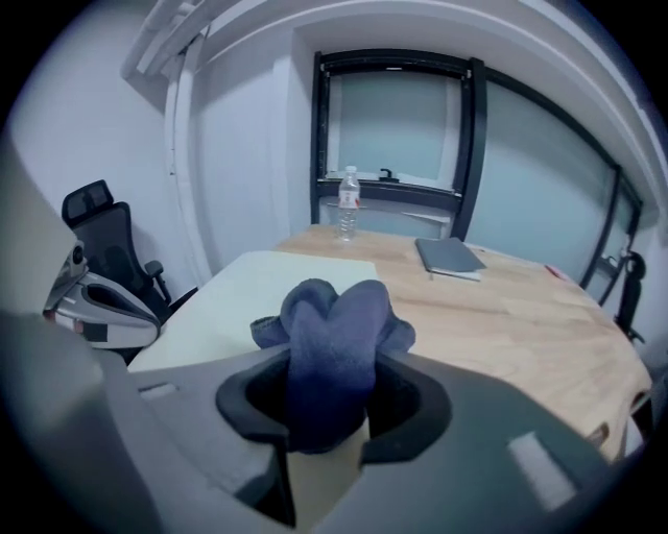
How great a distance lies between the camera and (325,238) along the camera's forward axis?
54.1 cm

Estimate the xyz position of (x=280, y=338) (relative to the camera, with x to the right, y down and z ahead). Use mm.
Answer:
(-44, 57, 117)

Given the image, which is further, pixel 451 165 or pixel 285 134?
pixel 451 165

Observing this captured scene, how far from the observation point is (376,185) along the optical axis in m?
0.851

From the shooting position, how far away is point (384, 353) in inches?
3.39

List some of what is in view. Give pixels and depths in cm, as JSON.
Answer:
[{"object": "bunched dark blue cloth", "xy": [329, 339], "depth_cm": 8.7}]

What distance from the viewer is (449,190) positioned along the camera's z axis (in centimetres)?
75.5

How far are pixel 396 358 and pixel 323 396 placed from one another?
0.154 feet

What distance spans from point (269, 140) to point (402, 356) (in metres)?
0.932

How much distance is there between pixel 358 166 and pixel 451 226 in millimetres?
695

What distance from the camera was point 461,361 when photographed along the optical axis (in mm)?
156

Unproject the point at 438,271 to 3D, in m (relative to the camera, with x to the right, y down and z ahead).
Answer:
(0.252, 0.010, 0.342)

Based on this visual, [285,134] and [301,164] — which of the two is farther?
[301,164]

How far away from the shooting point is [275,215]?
797 millimetres

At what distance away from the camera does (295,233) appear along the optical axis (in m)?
0.882

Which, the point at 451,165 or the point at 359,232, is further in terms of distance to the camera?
the point at 451,165

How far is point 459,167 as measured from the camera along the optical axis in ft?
2.193

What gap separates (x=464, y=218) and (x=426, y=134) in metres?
0.538
